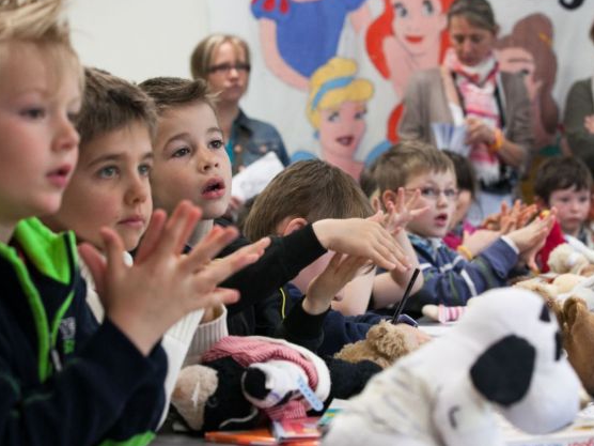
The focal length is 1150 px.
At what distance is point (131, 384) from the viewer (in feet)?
3.38

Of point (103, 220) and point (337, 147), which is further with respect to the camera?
point (337, 147)

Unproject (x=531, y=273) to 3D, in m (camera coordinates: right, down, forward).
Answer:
(0.61, 0.13, 2.98)

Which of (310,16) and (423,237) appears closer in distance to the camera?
(423,237)

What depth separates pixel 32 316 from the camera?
3.65 ft

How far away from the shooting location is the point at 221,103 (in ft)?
13.9

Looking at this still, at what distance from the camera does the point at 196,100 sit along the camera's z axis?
1878mm

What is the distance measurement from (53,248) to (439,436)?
1.58 feet

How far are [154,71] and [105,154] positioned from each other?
397cm

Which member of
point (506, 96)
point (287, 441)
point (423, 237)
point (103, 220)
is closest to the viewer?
point (287, 441)

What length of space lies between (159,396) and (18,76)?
0.33 m

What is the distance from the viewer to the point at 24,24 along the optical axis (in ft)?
3.67

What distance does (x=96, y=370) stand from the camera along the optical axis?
3.33ft

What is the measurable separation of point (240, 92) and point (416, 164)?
134 centimetres

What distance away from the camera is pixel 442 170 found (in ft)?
10.1

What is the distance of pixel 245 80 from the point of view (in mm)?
4299

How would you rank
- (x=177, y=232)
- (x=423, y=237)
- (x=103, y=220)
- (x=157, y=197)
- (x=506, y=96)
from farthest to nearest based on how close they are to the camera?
1. (x=506, y=96)
2. (x=423, y=237)
3. (x=157, y=197)
4. (x=103, y=220)
5. (x=177, y=232)

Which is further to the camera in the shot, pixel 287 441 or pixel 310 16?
pixel 310 16

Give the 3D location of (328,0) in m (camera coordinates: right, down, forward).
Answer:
(0.15, -1.05, 5.47)

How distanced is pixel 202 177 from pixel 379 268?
1.07 meters

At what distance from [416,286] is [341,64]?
307 cm

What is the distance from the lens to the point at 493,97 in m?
5.05

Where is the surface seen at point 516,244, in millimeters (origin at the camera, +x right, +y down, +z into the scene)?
(543, 53, 2860)
